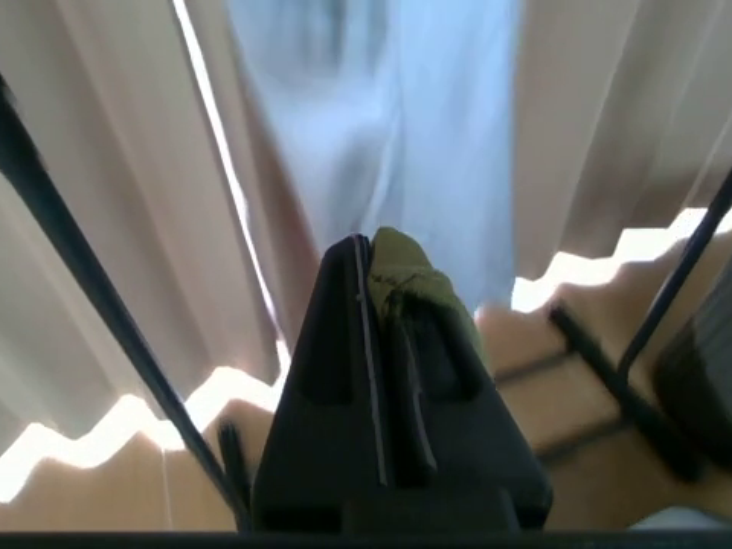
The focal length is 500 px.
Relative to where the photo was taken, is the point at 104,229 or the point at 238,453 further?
the point at 238,453

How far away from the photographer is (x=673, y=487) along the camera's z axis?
33.01 inches

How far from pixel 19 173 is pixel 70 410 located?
2.136 ft

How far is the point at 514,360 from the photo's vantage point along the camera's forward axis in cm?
100.4

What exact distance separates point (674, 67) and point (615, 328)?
1.677 feet

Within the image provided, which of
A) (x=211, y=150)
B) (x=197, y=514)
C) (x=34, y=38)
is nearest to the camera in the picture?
(x=34, y=38)

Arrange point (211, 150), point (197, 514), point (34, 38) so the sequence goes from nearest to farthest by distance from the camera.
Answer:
point (34, 38) → point (211, 150) → point (197, 514)

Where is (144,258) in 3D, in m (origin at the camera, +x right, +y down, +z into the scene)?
(-0.307, -0.022, 0.664)

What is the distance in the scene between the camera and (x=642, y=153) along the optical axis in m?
0.83

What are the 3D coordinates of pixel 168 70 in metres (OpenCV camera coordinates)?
(-0.209, -0.216, 0.508)

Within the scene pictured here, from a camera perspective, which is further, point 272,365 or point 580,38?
point 272,365

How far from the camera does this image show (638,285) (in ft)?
3.60

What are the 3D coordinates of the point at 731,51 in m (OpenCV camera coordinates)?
(0.524, -0.322, 0.744)

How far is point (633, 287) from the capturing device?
109.6 centimetres

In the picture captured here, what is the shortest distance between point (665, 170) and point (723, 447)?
461 millimetres

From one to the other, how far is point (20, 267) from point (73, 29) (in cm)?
34.6

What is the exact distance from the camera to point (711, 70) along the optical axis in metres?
0.76

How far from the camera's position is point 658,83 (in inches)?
29.05

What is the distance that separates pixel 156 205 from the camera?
0.63 metres

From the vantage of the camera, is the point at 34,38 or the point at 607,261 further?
the point at 607,261

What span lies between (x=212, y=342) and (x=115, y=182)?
365 millimetres

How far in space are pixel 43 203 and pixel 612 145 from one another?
0.79 m

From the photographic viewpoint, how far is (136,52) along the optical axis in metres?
0.48
